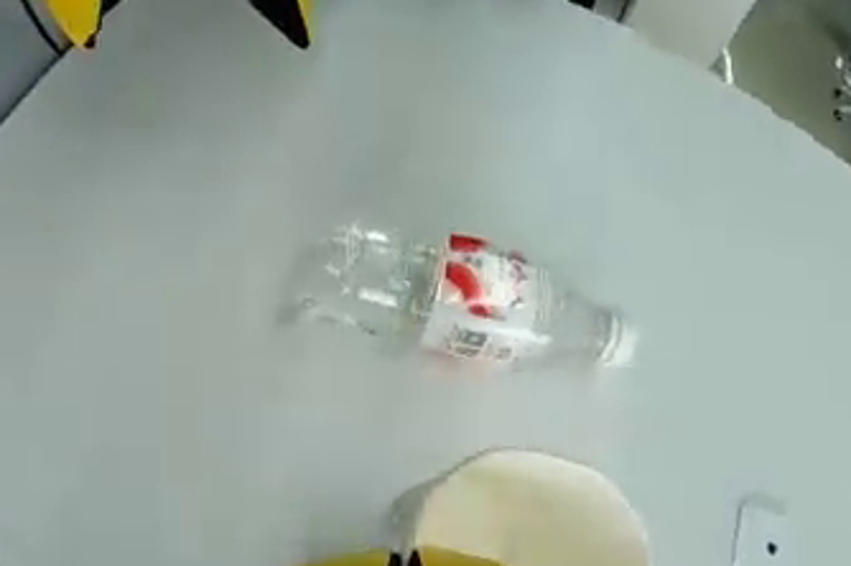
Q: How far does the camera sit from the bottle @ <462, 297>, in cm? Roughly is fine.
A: 24 cm
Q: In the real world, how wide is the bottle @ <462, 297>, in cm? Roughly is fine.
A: 6 cm
